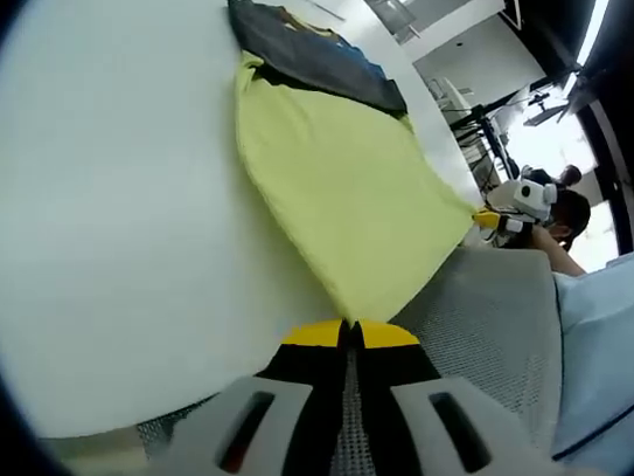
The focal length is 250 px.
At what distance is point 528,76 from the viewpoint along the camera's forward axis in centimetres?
250.0

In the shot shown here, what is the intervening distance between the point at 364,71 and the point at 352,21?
345 mm

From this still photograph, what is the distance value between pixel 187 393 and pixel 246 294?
3.06 inches

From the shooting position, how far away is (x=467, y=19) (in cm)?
233.0

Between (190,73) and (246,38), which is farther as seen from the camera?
(246,38)

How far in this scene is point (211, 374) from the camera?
12.1cm

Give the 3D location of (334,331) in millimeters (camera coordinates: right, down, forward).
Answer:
(7, 41, 103)

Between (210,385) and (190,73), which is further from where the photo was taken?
(190,73)

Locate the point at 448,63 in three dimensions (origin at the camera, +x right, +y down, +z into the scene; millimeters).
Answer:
(2524, -3421, 3433)

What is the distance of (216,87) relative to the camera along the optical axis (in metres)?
0.172

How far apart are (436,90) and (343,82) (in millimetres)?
3083

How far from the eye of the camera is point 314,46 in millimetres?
275

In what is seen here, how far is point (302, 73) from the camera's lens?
0.240 meters

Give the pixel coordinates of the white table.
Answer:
(103,212)

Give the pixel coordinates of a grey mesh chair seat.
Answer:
[482, 322]

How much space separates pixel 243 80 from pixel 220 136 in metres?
0.063

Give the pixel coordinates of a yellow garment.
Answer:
(342, 181)

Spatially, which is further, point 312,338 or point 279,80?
point 279,80

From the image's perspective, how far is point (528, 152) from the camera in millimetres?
2869

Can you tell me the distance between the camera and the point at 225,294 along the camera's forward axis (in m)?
0.143
